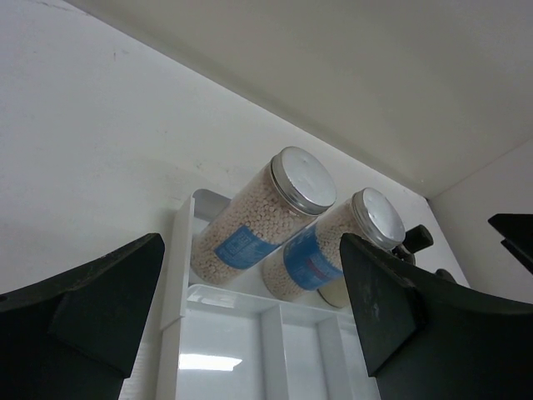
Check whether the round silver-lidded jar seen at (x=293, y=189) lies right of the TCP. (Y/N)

Y

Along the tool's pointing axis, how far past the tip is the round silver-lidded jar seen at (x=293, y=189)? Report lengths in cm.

7 centimeters

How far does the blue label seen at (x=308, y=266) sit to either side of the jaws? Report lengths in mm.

Right 52 millimeters

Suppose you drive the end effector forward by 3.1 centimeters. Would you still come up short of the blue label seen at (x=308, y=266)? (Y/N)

Y

